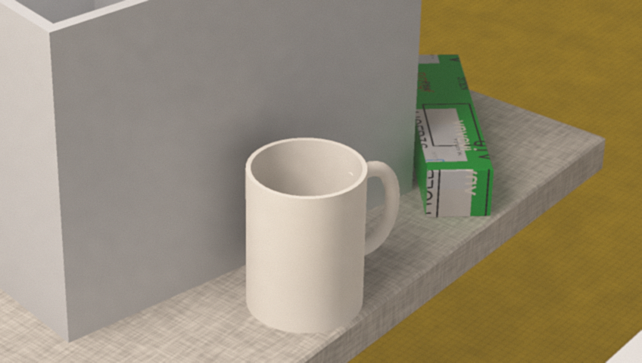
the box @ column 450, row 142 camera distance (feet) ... 4.4
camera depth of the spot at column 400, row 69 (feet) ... 4.2
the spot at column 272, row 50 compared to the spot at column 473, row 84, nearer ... spot at column 272, row 50
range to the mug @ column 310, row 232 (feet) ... 3.8
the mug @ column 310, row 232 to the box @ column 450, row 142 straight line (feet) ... 0.7
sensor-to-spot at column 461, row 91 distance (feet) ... 4.6
